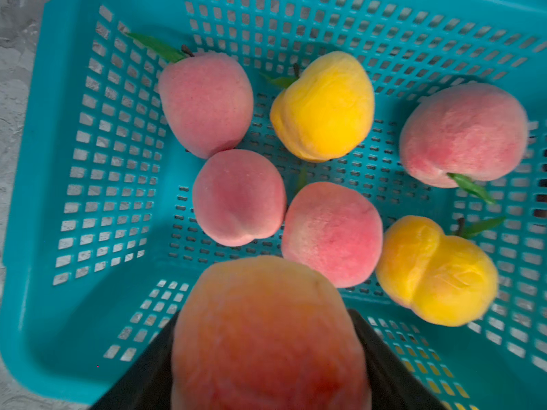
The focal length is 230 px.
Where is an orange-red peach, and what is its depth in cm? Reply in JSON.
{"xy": [268, 351], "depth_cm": 6.3}
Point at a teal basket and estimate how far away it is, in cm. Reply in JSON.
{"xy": [110, 251], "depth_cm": 17.8}
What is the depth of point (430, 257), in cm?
17.0
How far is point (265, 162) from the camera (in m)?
0.174
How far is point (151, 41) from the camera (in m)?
0.163
